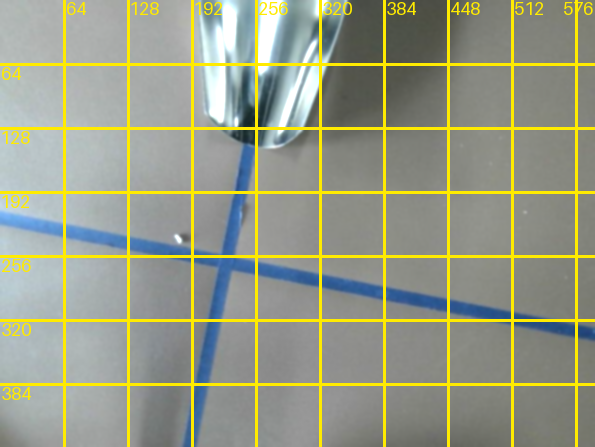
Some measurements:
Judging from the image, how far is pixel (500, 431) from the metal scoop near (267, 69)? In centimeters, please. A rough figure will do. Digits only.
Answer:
32
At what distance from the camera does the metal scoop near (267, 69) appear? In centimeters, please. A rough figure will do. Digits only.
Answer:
29
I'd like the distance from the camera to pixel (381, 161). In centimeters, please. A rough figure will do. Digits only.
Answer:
32
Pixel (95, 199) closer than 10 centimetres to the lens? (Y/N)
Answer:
N
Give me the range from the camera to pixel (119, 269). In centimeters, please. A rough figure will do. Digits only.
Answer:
32
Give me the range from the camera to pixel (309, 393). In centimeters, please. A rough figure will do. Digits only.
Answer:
33
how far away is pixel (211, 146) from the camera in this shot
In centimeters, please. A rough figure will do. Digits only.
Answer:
32
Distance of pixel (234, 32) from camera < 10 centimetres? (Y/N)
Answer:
N
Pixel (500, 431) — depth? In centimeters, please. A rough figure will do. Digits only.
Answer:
33
